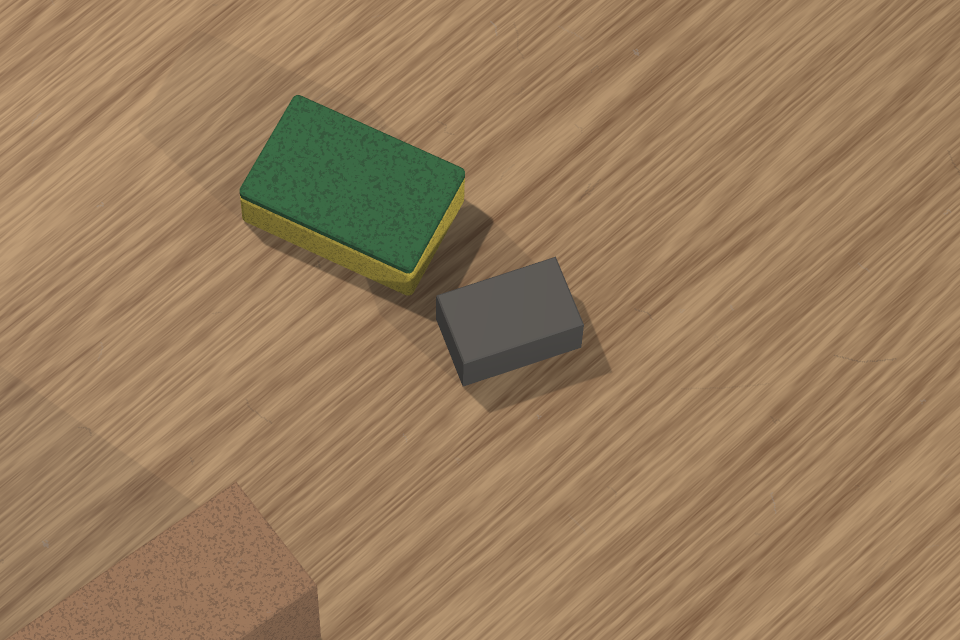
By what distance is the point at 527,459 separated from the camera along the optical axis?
1504 mm

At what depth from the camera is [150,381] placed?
1516 millimetres

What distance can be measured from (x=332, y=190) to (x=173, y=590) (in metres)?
0.221

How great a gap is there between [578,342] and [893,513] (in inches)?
6.43

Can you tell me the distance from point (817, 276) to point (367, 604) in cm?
26.4

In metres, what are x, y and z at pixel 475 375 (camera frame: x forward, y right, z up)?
(1.510, -0.002, -0.025)

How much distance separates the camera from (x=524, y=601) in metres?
1.476

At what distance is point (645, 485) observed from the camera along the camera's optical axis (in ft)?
4.921

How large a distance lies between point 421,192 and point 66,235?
0.169 meters

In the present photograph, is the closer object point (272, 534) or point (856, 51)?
point (272, 534)

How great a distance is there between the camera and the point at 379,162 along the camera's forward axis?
1.529 metres

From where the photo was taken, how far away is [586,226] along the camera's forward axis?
155.3 cm

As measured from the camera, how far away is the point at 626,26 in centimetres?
159.7

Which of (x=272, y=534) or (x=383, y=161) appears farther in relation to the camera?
(x=383, y=161)

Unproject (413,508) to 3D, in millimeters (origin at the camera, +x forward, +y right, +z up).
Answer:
(1493, -30, -85)

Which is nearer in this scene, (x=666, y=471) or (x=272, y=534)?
(x=272, y=534)

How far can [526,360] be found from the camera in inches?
59.69
